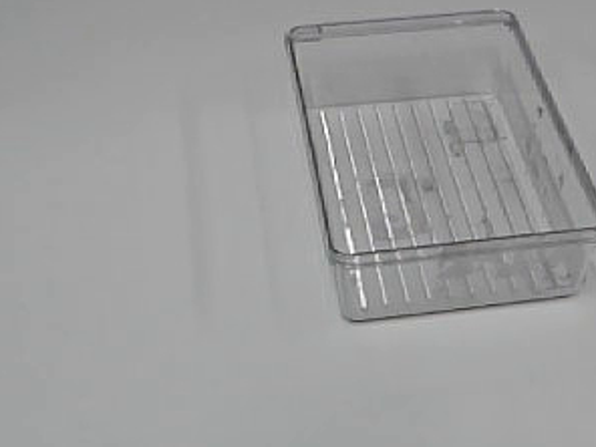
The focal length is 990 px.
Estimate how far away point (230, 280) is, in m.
0.500
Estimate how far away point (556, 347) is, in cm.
48.0
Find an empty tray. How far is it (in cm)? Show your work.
Position in the image: (445, 166)
Opposite edges: (315, 184), (568, 136)
Size in the image = √((568 - 315)² + (184 - 136)²) = 258 px
True size ≈ 14.1 cm
Distance from the camera = focal length × true size / size in the image = 990 × 14.1 / 258 = 54.1 cm
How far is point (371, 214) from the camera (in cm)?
53.6
